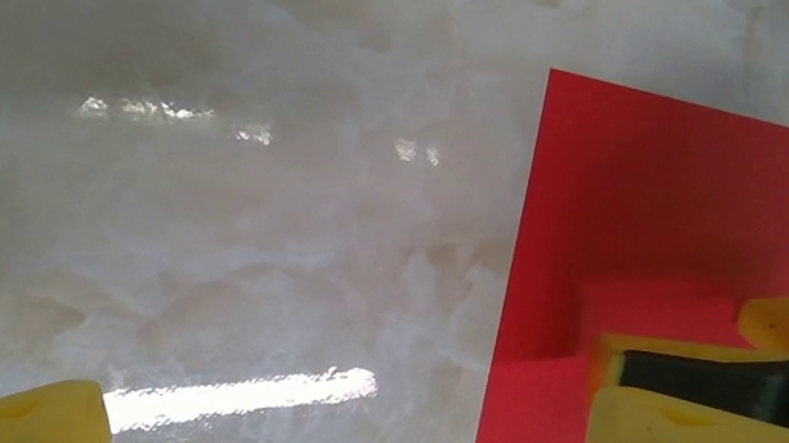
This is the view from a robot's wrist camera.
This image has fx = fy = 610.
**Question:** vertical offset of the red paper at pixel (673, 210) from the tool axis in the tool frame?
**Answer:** down: 27 millimetres

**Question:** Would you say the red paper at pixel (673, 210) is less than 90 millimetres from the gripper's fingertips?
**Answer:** no

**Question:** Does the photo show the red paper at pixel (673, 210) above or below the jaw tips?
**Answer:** above

